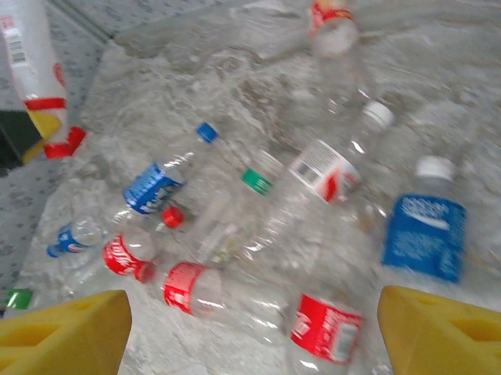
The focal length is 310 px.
**Question:** Scanning the image like a line of Arabic text, which would you come to first, the Pocari Sweat bottle at (425, 233) or the red cap at (173, 216)?
[A] the Pocari Sweat bottle
[B] the red cap
**Answer:** A

**Question:** If the red cap at (173, 216) slid into the Pocari Sweat bottle at (425, 233), which way would the Pocari Sweat bottle at (425, 233) get knocked from the camera's view, left or right?
[A] left
[B] right
**Answer:** B

**Question:** Should the photographer's focus distance for the red cap at (173, 216) be set farther or nearer compared with that for the Pocari Sweat bottle at (425, 233)?
[A] nearer
[B] farther
**Answer:** B

